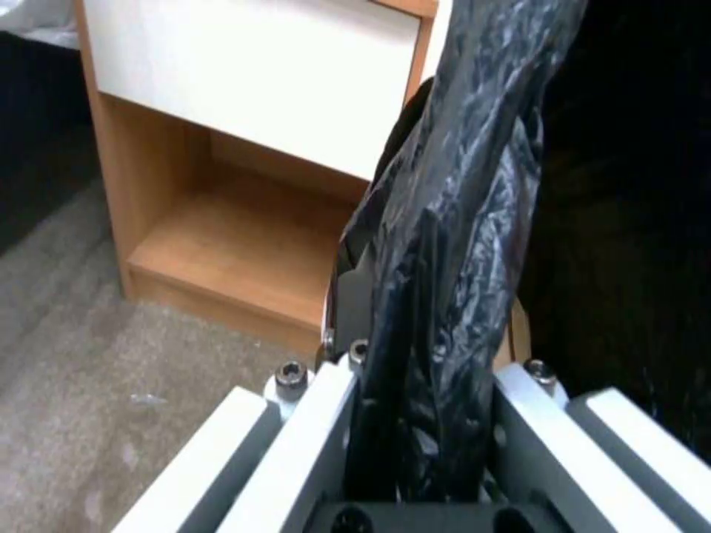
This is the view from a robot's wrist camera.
How far is pixel (455, 402) from me, looking through this camera? (Unit: cm) Round it.

8 centimetres

As seen in the photo, which lies farther from the camera: pixel (69, 250) or pixel (581, 471)?

pixel (69, 250)

Find the real distance, not the image one, between pixel (32, 326) and pixel (305, 261). (Unit: cm) Round it.

41 centimetres

What's the camera's distance to pixel (305, 261)? (Unit: cm) Round it.

64 centimetres

Of the two, pixel (104, 433) and pixel (32, 326), which is closest to the camera?

pixel (104, 433)

How far from the camera would you say pixel (101, 292) is? (Unit: cm) Round it.

59 centimetres

I'm wondering how far pixel (104, 433) is from pixel (69, 250). (Unit: cm) Round it.

31 centimetres

